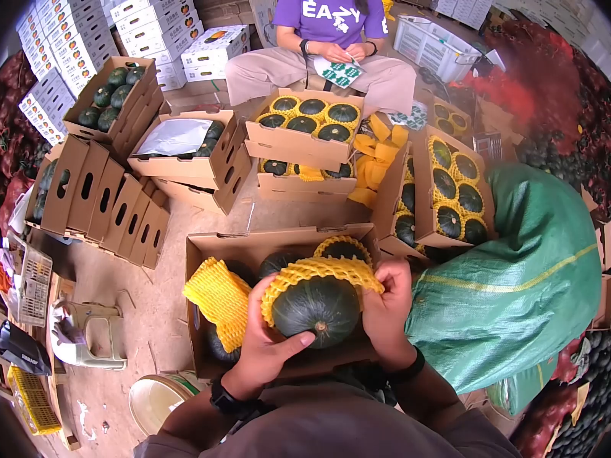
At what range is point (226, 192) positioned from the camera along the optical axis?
0.835 metres

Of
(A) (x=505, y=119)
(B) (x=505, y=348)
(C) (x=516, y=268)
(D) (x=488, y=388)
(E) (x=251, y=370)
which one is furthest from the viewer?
(A) (x=505, y=119)

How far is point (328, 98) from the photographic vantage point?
74.8cm

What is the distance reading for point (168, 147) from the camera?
0.633m

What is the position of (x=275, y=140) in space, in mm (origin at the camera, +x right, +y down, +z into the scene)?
(-96, -279, 704)

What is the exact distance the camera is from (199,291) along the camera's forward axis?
1.102 ft

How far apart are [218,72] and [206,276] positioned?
103.0 centimetres

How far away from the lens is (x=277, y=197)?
0.879 meters

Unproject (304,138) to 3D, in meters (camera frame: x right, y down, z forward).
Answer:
(-0.004, -0.263, 0.652)

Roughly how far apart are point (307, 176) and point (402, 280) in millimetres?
538

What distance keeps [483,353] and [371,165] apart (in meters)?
0.799

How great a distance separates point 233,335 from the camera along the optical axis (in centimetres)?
32.4

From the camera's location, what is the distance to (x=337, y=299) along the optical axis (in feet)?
0.781

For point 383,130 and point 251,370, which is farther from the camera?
point 383,130

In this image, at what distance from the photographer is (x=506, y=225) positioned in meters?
0.458

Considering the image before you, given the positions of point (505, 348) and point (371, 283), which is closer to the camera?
point (371, 283)

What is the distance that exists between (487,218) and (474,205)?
0.066 metres

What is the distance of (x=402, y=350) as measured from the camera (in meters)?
0.258

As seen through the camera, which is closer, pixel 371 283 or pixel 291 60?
pixel 371 283

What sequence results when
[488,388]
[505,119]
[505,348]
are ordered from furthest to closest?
[505,119]
[488,388]
[505,348]

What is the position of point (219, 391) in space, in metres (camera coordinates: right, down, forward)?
(-0.112, 0.208, 0.233)

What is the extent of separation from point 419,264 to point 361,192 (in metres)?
0.420

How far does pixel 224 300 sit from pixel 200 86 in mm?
1168
